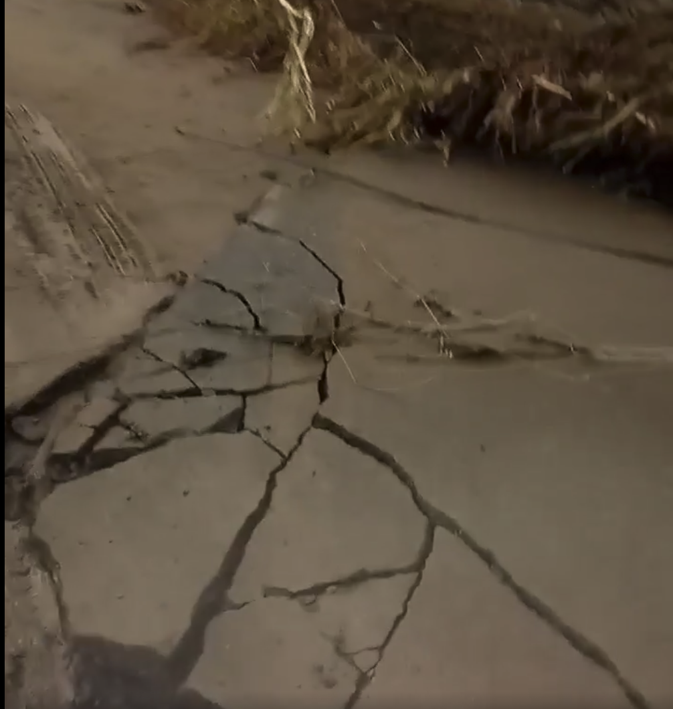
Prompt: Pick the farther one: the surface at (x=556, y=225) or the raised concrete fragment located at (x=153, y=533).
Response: The surface at (x=556, y=225).

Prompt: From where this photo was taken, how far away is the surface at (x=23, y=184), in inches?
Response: 147.7in.

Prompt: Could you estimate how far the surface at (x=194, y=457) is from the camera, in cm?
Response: 309.2cm.

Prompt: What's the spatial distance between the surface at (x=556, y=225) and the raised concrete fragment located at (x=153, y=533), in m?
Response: 1.735m.

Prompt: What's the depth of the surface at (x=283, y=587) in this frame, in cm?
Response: 289.3cm.

